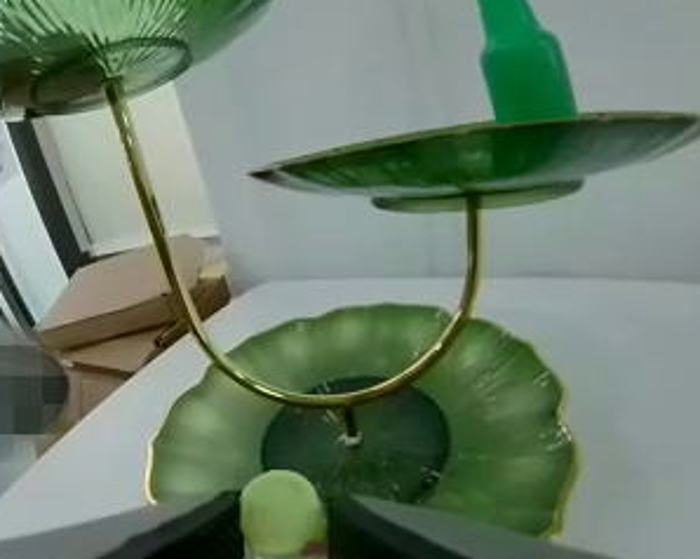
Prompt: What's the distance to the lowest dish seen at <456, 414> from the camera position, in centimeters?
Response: Around 21.5 cm

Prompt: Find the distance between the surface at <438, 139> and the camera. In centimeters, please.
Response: Around 8.0 cm

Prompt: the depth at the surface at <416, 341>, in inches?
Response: Around 11.0 in

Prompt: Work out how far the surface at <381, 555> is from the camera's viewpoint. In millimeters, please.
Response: Around 71 mm

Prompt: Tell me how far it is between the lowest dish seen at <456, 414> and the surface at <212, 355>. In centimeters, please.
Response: Around 15.4 cm

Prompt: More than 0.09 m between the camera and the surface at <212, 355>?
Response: Yep

